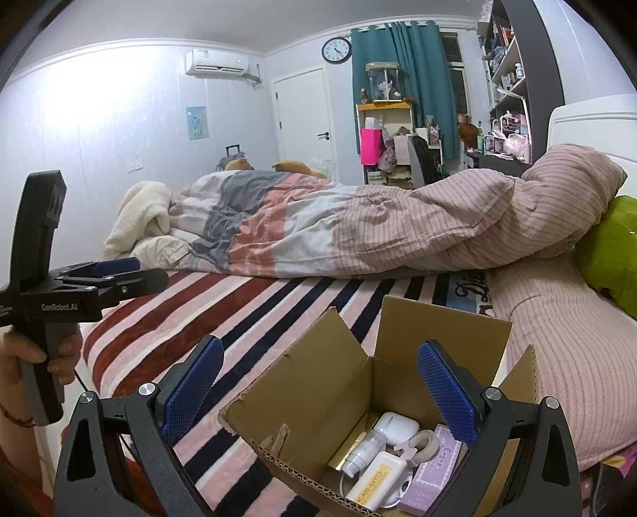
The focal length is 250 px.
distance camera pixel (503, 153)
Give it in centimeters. Looks like 104.0 cm.
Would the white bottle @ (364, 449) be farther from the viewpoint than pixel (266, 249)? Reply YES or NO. NO.
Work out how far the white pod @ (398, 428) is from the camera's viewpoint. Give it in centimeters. 23.5 cm.
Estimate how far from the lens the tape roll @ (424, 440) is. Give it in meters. Around 0.206 m.
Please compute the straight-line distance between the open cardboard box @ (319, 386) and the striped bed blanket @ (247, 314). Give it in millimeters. About 346 mm, straight-line.
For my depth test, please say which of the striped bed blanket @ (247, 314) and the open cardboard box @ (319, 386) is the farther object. That's the striped bed blanket.
